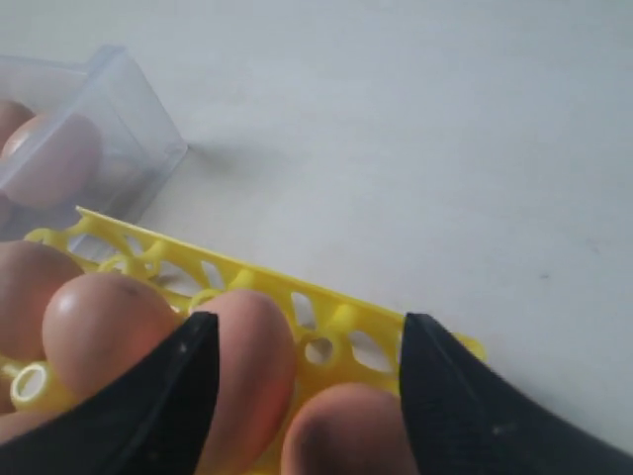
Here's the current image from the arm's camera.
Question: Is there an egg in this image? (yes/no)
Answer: yes

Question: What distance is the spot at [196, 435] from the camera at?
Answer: 4.0 inches

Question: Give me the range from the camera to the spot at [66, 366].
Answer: 6.4 inches

